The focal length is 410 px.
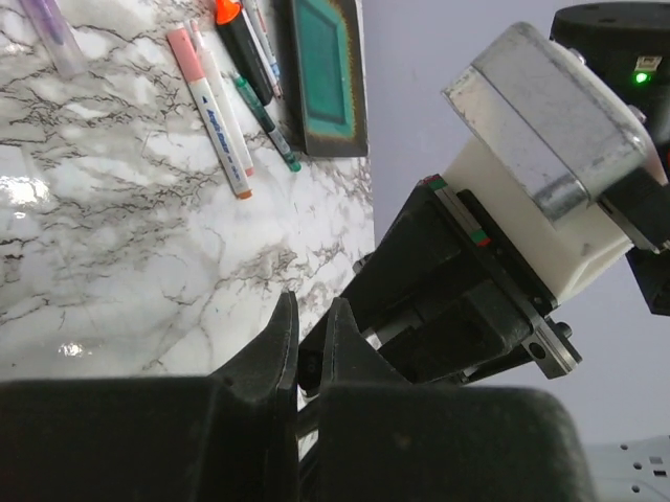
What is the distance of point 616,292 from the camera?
61.8 centimetres

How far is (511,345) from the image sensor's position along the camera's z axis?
0.124 metres

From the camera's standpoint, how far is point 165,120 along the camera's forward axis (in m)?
0.255

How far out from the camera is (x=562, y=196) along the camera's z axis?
92 mm

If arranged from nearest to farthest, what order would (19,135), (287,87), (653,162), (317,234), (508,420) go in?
(508,420) → (653,162) → (19,135) → (287,87) → (317,234)

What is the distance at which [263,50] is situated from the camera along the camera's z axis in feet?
1.158

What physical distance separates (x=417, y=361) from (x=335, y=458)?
12.1cm

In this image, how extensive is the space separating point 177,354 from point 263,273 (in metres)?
0.116

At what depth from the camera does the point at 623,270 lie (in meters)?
0.614

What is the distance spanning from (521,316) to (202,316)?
217 mm

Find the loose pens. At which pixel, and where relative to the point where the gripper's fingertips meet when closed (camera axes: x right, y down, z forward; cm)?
(215, 105), offset (-7.9, -12.4, 13.4)

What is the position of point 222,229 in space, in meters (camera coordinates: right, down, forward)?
(-0.086, -0.020, 0.306)

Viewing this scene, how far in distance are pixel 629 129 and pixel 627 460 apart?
0.369 meters

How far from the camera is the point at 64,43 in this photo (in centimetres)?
18.9

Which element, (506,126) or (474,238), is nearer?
(506,126)

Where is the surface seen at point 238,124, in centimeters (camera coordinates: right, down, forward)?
(-7.5, -9.8, 30.6)

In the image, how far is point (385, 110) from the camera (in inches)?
28.33

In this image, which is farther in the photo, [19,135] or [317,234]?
[317,234]
